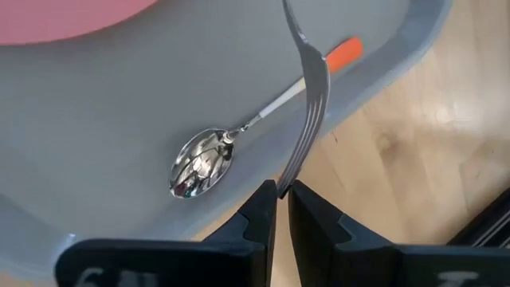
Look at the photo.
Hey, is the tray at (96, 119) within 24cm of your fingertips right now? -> yes
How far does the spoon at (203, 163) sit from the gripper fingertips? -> 7.9cm
